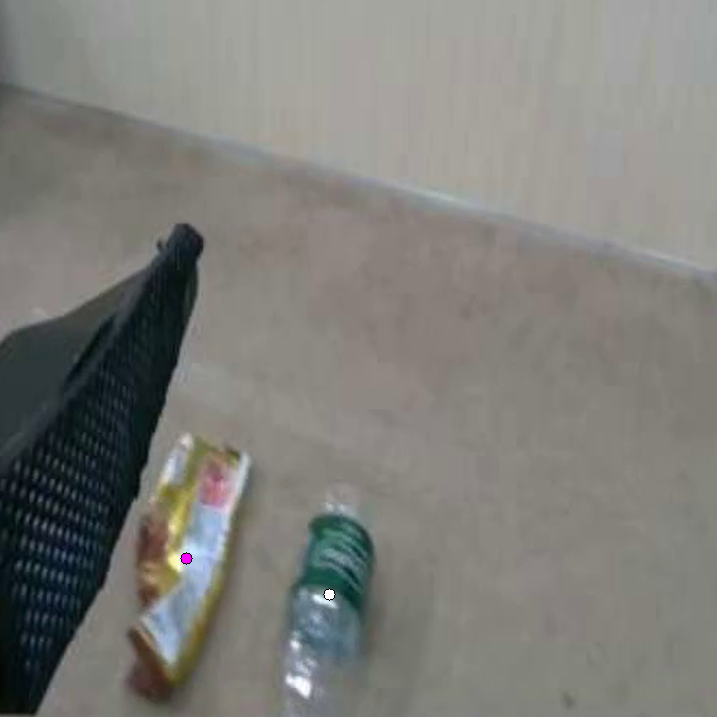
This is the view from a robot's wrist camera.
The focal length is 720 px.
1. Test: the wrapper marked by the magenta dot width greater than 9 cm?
No.
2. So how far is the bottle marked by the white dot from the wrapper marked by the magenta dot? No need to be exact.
~14 cm.
